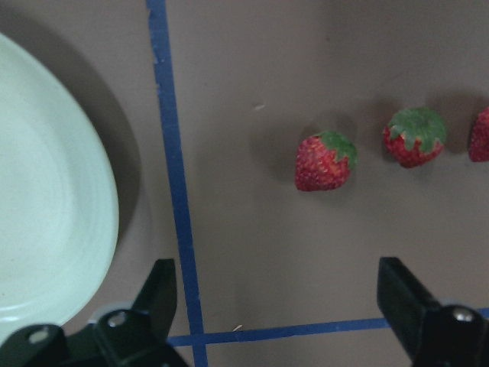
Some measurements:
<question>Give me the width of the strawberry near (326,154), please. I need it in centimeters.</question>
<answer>3.2 centimeters.</answer>
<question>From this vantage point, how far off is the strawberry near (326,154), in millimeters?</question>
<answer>187 millimeters.</answer>
